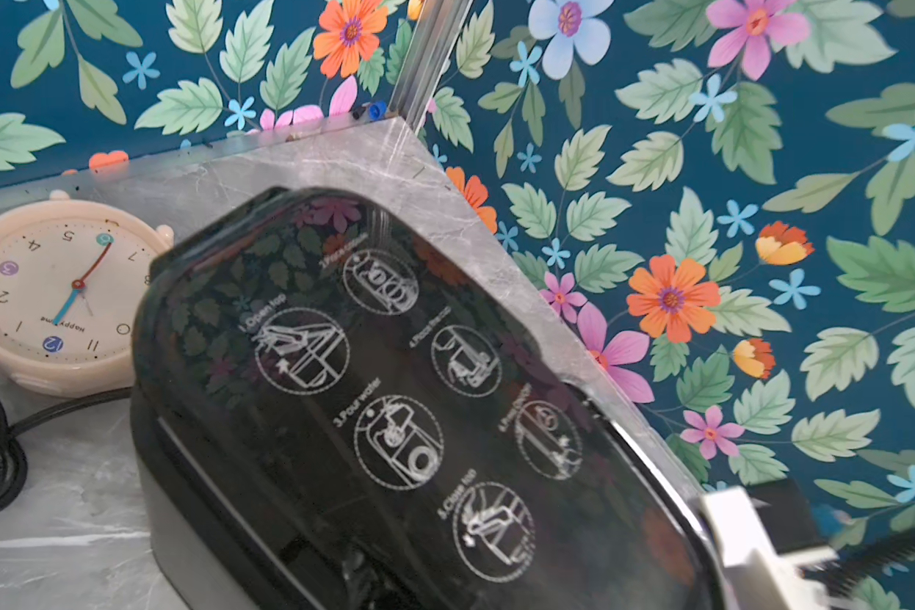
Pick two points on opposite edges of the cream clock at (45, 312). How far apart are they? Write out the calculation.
Physical span: about 12.9 cm
Edge pixels: (23, 387), (79, 200)
Apparent span = sqrt((79 - 23)^2 + (387 - 200)^2) = 195 px
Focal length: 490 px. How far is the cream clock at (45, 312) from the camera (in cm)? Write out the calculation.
Depth = focal length * physical span / apparent span = 490 * 12.9 / 195 = 32.4 cm
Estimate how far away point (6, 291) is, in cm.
30.3
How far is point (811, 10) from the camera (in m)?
0.341
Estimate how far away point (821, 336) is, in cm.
42.3
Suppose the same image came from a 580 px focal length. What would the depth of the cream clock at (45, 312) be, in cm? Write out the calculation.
Depth = focal length * physical span / apparent span = 580 * 12.9 / 195 = 38.4 cm
